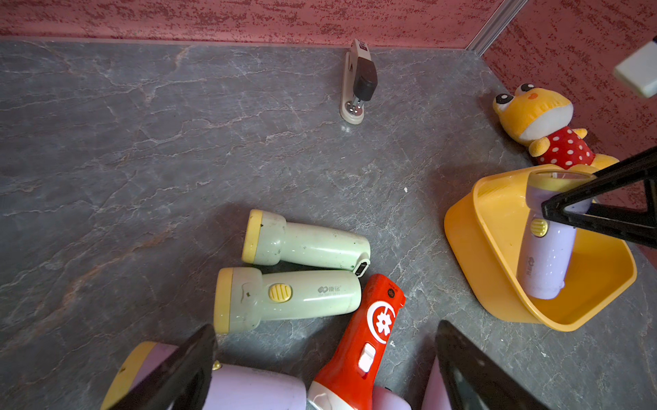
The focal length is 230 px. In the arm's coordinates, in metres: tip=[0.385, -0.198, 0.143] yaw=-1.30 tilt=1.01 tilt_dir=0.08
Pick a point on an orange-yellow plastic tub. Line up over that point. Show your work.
Orange-yellow plastic tub: at (587, 292)
Spot straight below the gripper: (282, 338)
Offset right in the picture ~ 0.344 m
Offset up in the picture ~ 0.043 m
Picture right, in the arm's axes = (cos(yaw), sin(yaw)) = (cos(-1.30), sin(-1.30)) = (0.267, -0.964)
Picture up, in the arm's axes = (-sin(yaw), cos(yaw)) = (0.964, 0.267)
Move = offset right * picture right + offset up * picture up = 0.344 * (0.267, -0.964) + 0.043 * (0.964, 0.267) = (0.133, -0.320) m
Goal = tip + move = (0.385, -0.198) + (0.133, -0.320) = (0.518, -0.518) m
Distance to move = sqrt(0.133**2 + (-0.320)**2) = 0.347 m
Lined up before the move (within 0.02 m)? 0.347 >= 0.02, so no
